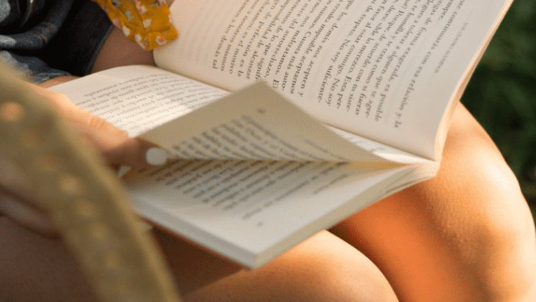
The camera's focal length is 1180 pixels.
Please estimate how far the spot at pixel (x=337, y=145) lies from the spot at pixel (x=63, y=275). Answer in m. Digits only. 0.155
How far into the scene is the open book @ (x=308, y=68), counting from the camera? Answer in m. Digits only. 0.667
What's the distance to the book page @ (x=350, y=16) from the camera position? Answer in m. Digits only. 0.679
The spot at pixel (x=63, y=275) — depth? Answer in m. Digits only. 0.599
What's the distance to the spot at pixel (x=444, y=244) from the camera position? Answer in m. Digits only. 0.668
